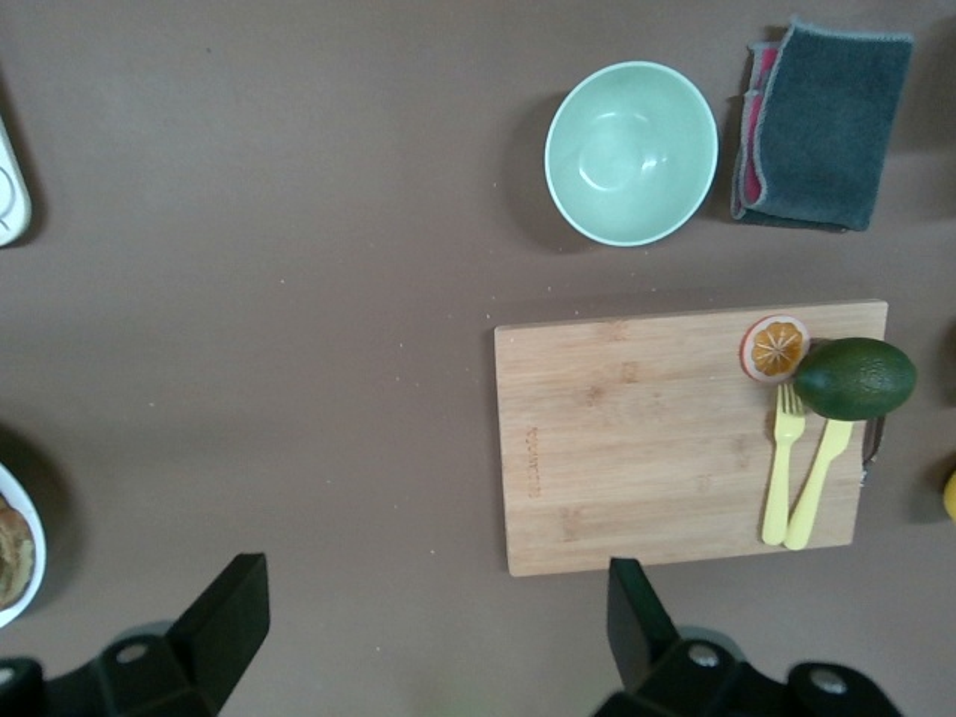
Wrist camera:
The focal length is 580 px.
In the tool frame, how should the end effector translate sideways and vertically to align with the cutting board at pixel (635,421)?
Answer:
right 14.6cm, down 3.1cm
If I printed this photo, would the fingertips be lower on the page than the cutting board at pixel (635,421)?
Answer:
yes
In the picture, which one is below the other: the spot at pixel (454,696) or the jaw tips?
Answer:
the spot at pixel (454,696)
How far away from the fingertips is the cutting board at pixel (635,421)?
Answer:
36.3cm
